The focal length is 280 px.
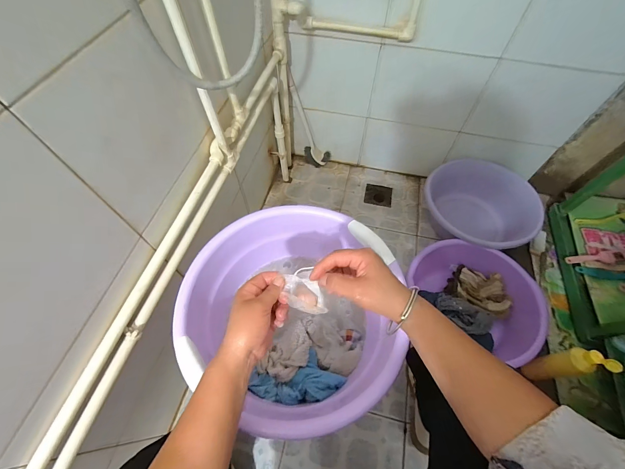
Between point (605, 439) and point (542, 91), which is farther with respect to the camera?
point (542, 91)

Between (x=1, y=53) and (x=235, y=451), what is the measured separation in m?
0.832

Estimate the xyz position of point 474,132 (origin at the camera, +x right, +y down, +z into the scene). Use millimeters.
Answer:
(580, -366, 1014)

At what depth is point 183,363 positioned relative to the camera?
438 mm

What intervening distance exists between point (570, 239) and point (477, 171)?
0.378m

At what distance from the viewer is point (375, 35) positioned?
79.5 centimetres

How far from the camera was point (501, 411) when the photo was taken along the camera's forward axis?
273 mm

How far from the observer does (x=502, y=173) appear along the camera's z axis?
98.3 cm

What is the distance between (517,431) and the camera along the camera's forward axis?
26.4 centimetres

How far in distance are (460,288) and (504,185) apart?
41.5 centimetres

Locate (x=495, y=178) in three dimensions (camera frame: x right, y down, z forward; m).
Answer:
(0.648, -0.198, 1.003)

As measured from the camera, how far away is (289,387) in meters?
0.504

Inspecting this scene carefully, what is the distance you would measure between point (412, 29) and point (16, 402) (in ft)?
3.486

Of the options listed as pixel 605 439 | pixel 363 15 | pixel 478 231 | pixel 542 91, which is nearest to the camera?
pixel 605 439

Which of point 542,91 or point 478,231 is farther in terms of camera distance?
point 478,231

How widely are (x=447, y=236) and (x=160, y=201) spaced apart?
0.921m

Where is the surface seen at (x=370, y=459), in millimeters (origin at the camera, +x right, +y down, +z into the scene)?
(143, 554, 697)

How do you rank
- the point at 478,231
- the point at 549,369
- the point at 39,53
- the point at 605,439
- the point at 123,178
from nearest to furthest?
the point at 605,439 < the point at 39,53 < the point at 123,178 < the point at 549,369 < the point at 478,231

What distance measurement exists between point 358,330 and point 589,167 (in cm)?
106.3

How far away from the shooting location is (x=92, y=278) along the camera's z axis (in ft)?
1.359

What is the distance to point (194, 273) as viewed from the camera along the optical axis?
0.513m

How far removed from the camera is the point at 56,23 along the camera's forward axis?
30.1 centimetres

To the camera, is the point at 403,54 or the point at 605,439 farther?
the point at 403,54
